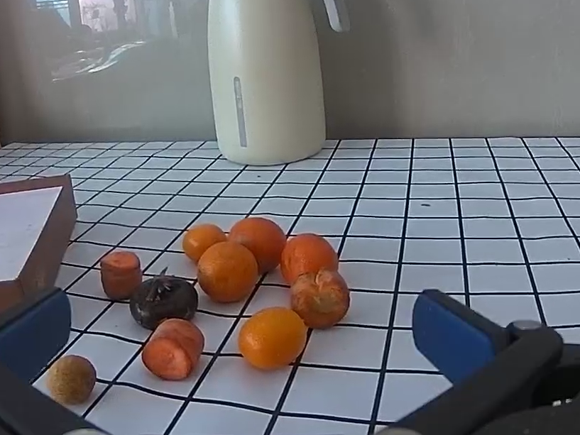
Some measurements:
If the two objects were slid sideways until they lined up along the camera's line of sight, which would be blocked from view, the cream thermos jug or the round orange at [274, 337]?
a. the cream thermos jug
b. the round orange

a. the cream thermos jug

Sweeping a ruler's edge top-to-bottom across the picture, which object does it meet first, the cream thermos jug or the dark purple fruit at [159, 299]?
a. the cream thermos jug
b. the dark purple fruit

a. the cream thermos jug

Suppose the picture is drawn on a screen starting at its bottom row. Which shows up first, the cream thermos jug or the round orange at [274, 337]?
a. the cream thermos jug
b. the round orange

b. the round orange

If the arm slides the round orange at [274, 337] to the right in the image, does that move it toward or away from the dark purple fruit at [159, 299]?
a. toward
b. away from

b. away from

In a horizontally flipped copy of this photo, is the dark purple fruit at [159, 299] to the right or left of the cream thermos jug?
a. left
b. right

b. right

